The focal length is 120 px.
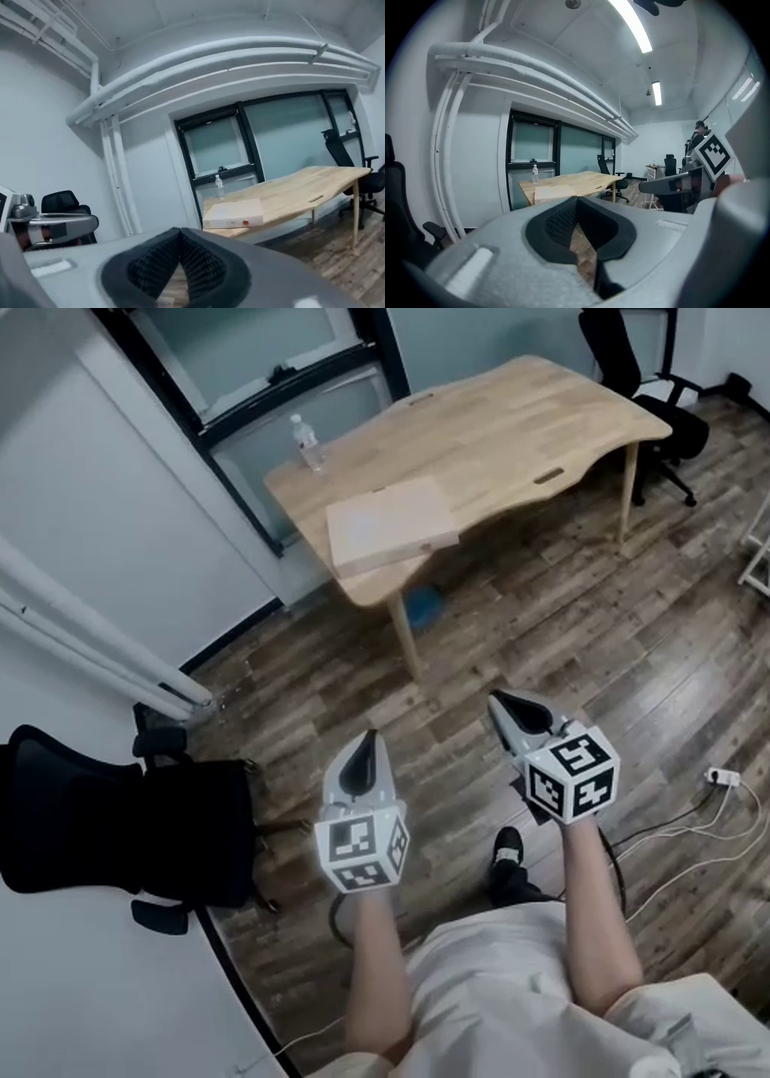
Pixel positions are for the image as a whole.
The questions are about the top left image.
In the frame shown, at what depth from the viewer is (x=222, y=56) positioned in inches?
42.58

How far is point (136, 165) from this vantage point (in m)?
1.465

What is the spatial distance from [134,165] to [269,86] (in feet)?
6.557

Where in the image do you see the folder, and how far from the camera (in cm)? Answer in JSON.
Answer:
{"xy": [232, 214], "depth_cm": 61.1}

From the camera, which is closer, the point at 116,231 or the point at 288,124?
the point at 116,231

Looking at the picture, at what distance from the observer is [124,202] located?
123.3cm

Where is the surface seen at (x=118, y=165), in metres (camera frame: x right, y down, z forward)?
(-0.851, 0.124, 1.262)

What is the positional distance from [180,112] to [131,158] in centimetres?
86.4

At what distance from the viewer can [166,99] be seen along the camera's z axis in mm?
1497

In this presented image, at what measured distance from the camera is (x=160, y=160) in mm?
1434

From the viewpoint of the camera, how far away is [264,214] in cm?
60.2

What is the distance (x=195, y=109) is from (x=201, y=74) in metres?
0.466

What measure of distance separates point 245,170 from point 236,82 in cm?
113.4

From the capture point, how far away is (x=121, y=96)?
1.163m

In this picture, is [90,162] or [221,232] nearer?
[221,232]

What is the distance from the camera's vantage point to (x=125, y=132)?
1.524 metres

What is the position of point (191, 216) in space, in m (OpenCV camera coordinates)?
(-0.001, 0.727, 1.329)

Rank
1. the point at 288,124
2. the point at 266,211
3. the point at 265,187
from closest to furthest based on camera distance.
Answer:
the point at 266,211, the point at 265,187, the point at 288,124
